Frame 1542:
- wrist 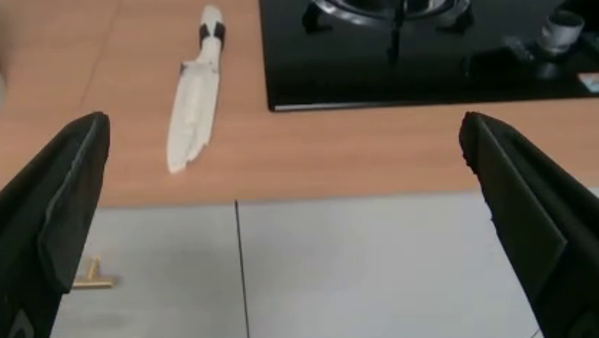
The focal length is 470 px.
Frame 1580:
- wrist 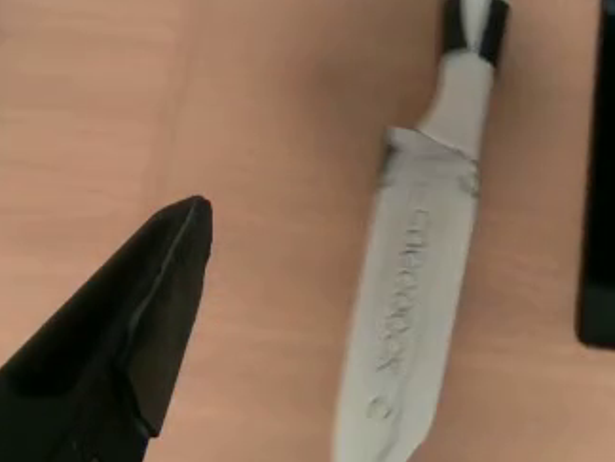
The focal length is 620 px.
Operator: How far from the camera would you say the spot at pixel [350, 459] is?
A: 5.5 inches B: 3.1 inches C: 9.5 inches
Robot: C
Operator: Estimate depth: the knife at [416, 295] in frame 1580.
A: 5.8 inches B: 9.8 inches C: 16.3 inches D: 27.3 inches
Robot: B
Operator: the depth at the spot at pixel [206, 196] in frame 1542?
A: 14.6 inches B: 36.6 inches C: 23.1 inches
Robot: A
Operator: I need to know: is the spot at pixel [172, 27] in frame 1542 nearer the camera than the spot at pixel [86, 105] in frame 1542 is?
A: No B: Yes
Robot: A
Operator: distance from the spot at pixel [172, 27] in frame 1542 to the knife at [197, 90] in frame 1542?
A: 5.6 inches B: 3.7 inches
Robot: A
